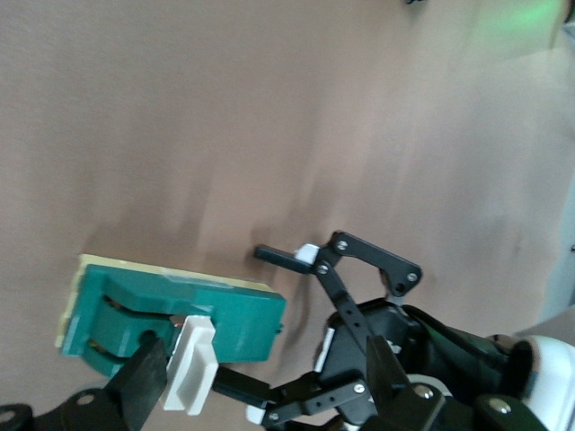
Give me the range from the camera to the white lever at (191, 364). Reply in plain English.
As far as I can tell, the white lever at (191, 364) is 15.1 cm from the camera.
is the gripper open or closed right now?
it's open
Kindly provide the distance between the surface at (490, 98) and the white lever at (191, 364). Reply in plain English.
Measured point to point, the surface at (490, 98) and the white lever at (191, 364) are 39.3 cm apart.
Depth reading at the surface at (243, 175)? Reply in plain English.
The surface at (243, 175) is at a depth of 22.4 cm.
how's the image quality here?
a bit soft and grainy
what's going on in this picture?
a black robot gripper is next to a teal block-like device with a white lever-like part, against a plain brownish-grey surface.
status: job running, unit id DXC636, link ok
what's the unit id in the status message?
DXC636
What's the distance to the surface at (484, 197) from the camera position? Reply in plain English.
The surface at (484, 197) lies at roughly 40.9 cm from the camera.
